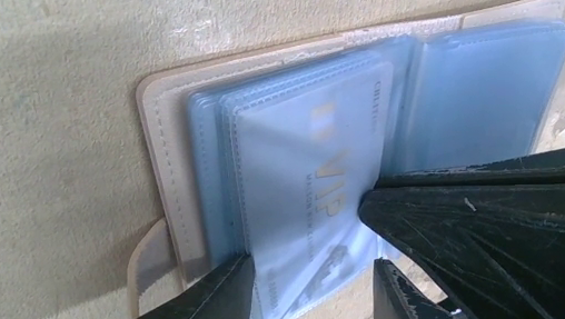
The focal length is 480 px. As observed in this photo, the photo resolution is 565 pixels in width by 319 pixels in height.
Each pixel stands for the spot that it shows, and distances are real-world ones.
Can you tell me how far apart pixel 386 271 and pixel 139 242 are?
70 millimetres

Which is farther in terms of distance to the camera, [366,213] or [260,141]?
[366,213]

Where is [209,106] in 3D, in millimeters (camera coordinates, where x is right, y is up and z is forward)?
(-17, 13, 118)

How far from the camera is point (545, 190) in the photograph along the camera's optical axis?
0.414 feet

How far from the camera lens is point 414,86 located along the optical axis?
0.491 ft

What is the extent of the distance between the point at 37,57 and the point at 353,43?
81mm

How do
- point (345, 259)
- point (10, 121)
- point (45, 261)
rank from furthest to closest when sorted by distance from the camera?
point (345, 259) > point (45, 261) > point (10, 121)

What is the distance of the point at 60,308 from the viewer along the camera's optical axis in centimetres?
13.8

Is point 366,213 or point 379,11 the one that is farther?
point 366,213

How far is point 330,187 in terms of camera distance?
152mm

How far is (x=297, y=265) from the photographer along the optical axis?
16.1cm

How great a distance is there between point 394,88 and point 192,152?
65 millimetres

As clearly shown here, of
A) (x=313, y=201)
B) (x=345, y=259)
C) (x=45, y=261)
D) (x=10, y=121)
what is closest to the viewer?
(x=10, y=121)

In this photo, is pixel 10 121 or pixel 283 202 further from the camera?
pixel 283 202

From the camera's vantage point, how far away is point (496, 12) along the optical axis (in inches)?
6.52

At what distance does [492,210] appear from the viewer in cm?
13.2

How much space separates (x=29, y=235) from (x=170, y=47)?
0.189 feet

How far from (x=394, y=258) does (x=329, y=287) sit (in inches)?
1.63

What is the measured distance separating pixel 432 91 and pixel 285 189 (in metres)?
0.06

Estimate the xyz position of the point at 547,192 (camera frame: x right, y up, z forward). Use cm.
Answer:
(7.4, -0.9, 12.5)

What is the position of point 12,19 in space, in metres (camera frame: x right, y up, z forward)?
(-0.051, 0.027, 0.100)

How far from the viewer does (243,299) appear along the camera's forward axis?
13.1 cm

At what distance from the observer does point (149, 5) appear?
0.11 m
